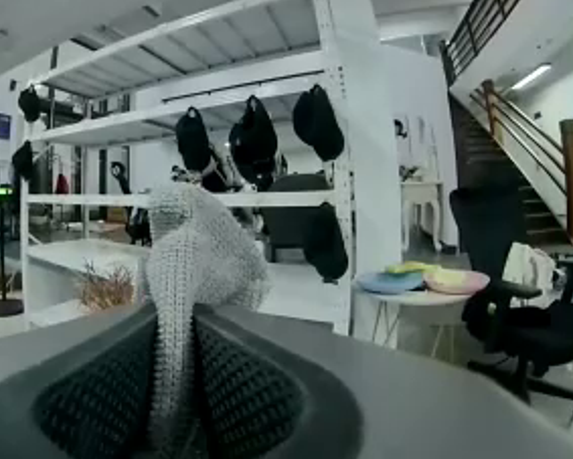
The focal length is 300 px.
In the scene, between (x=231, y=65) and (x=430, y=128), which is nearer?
(x=231, y=65)

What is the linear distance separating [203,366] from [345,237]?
3.488 feet

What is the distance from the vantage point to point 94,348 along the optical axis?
0.068m

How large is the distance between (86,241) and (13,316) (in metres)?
0.940

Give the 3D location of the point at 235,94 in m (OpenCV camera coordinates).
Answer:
(-0.185, -0.548, 1.159)

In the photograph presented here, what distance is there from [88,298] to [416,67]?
13.133ft

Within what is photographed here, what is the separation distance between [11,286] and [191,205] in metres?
3.343

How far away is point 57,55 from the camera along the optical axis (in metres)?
4.233

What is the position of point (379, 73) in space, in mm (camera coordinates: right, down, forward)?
(497, -728, 1430)

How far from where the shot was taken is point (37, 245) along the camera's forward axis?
64.85 inches

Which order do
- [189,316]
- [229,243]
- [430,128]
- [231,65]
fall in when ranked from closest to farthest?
[189,316] < [229,243] < [231,65] < [430,128]

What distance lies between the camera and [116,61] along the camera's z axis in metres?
1.411

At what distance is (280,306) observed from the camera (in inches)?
48.43

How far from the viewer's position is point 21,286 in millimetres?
2332

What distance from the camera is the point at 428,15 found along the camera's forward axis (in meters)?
4.629

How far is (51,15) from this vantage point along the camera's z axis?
190.7cm

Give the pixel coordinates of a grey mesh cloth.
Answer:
(189, 259)

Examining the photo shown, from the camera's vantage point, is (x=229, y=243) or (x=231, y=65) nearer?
(x=229, y=243)
